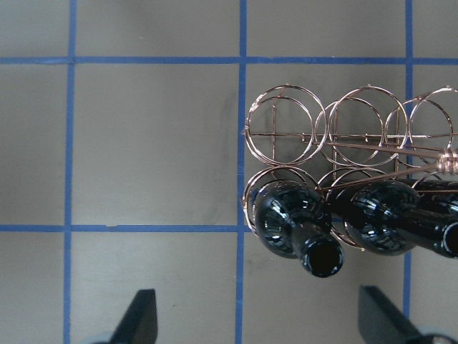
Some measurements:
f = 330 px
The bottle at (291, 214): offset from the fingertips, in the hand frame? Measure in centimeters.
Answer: right: 4.1 centimeters, up: 0.8 centimeters and forward: 13.4 centimeters
